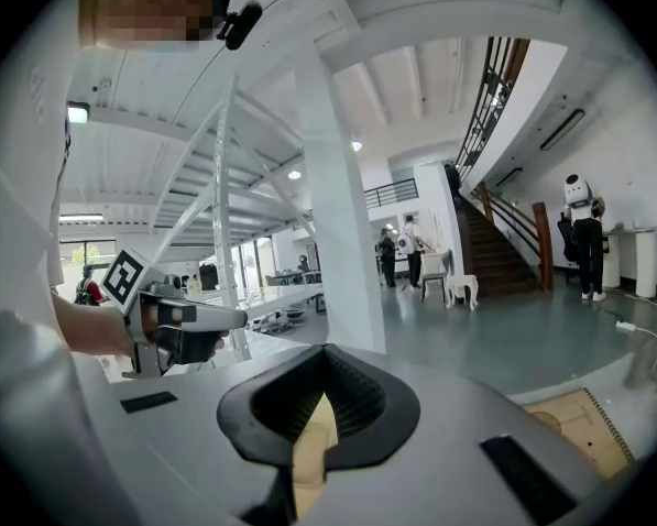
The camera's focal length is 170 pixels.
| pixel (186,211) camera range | 578 mm |
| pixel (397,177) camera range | 5326 mm |
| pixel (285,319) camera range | 2400 mm |
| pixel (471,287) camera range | 1715 mm |
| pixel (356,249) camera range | 703 mm |
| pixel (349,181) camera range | 700 mm |
